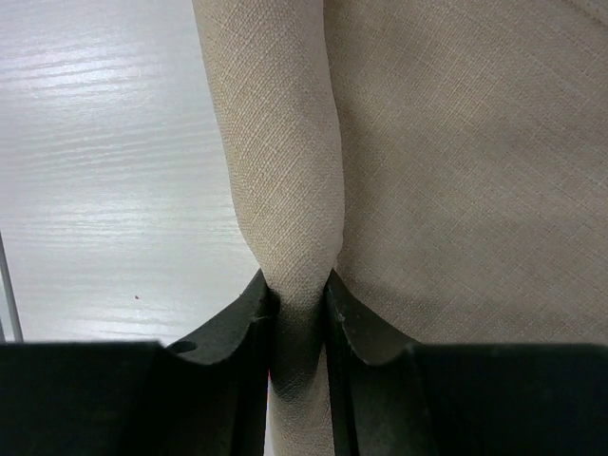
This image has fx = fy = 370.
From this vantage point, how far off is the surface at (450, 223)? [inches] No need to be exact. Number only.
5
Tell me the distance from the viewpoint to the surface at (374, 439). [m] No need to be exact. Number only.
0.06
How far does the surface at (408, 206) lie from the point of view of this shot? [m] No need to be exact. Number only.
0.14
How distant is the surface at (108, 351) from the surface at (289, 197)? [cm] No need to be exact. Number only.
8
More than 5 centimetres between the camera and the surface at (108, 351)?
Nope
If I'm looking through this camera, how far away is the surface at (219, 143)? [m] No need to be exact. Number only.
0.16
